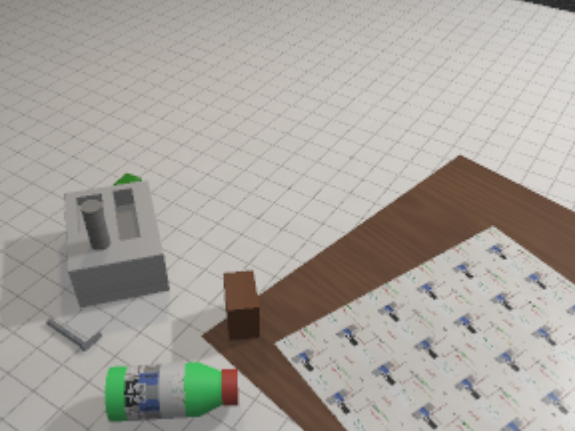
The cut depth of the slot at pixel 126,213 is 21 millimeters.
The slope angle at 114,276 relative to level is 90 degrees.
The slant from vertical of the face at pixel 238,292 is 90 degrees.
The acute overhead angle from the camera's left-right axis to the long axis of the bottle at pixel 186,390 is 5 degrees.
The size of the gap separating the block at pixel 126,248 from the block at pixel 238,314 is 59 millimeters.
